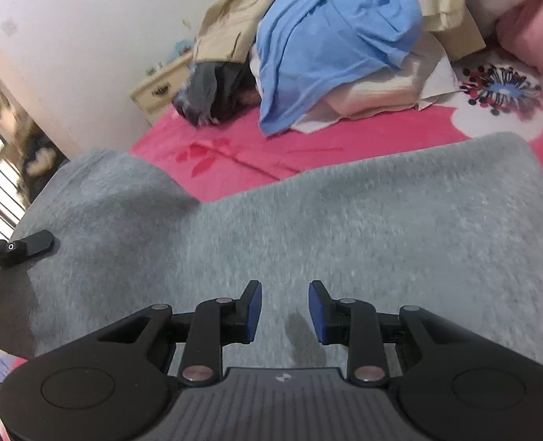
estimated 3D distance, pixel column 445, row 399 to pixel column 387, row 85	30.4 cm.
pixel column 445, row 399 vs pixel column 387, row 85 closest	Pixel column 445, row 399.
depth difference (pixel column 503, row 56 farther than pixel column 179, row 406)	20.8 cm.
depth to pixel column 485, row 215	14.7 cm.
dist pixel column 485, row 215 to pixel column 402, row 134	14.3 cm.
